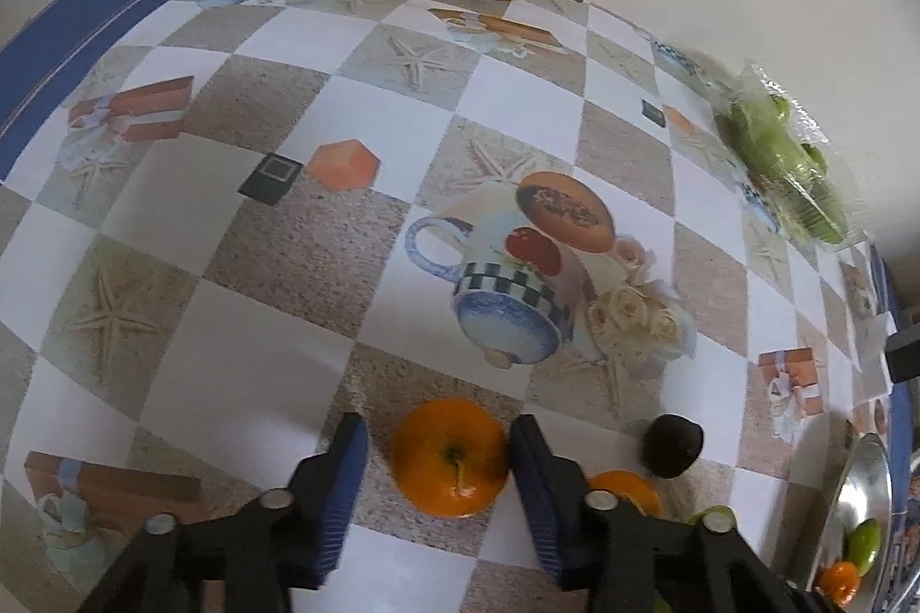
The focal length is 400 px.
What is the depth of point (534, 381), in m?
0.15
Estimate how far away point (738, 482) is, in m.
0.15
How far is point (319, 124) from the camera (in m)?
0.17
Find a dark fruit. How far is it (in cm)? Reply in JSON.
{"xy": [673, 442], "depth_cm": 13.3}
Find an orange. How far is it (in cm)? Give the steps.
Location: (450, 448)
Endpoints: (391, 457), (506, 457)
Apparent size = 506 - 391 = 115 px
Physical size ~ 3.4 cm
Distance from the camera = focal length * physical size / apparent size = 400 * 3.4 / 115 = 11.8 cm
